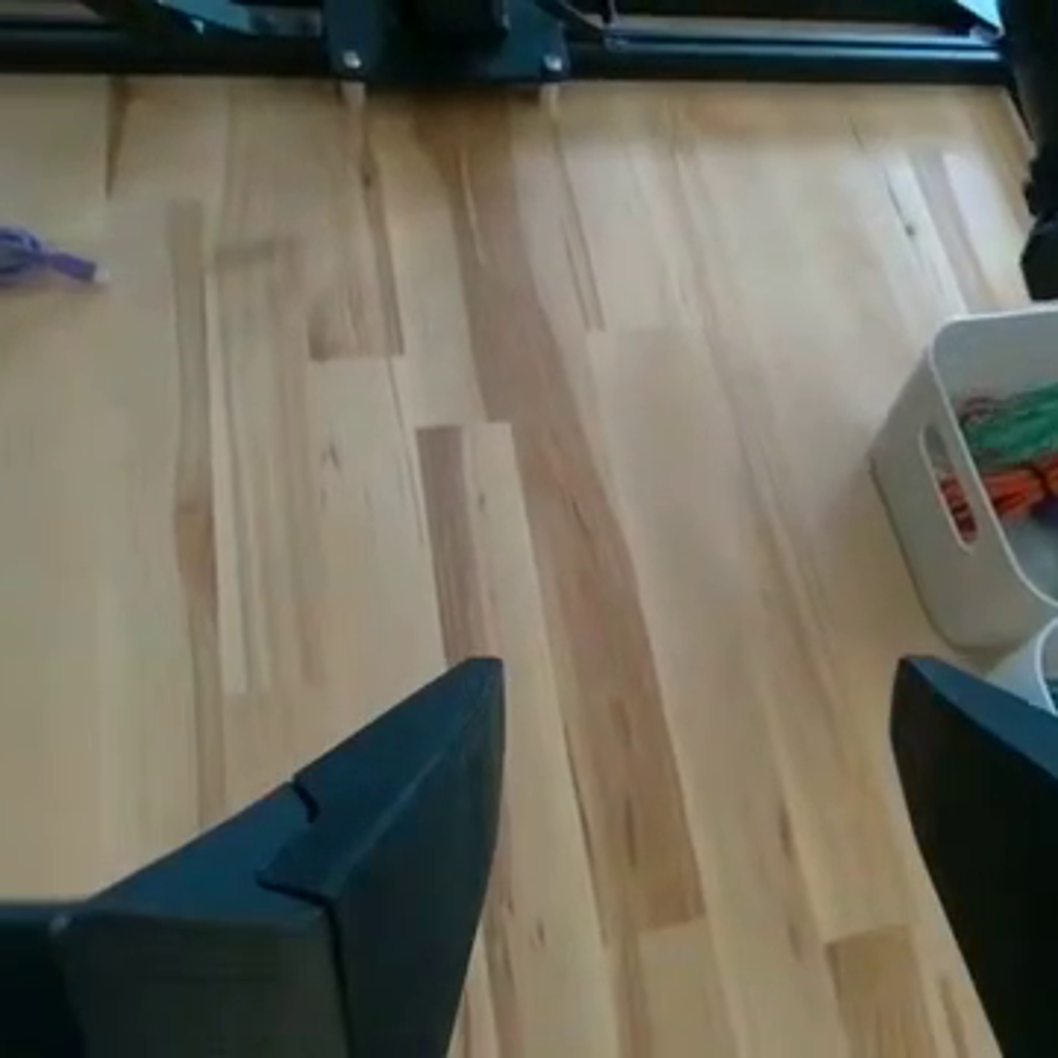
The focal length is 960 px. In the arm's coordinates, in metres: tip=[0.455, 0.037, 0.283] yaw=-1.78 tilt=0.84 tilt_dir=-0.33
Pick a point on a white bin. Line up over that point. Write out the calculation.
White bin: pixel (1047, 339)
Going straight down, the gripper lands at: (550, 918)
Offset right in the image ≈ 0.220 m
Offset up in the image ≈ 0.251 m
Image right, in the arm's axes = (cos(yaw), sin(yaw)) = (cos(-1.78), sin(-1.78)) = (-0.208, -0.978)
Image up, in the arm's axes = (-sin(yaw), cos(yaw)) = (0.978, -0.208)
Move = offset right × image right + offset up × image up = 0.220 × (-0.208, -0.978) + 0.251 × (0.978, -0.208) = (0.200, -0.267) m
Target = tip + move = (0.455, 0.037) + (0.200, -0.267) = (0.655, -0.230) m
Length of the move = √(0.200² + (-0.267)²) = 0.334 m
Already lined up (within 0.02 m)? 0.334 ≥ 0.02, so no
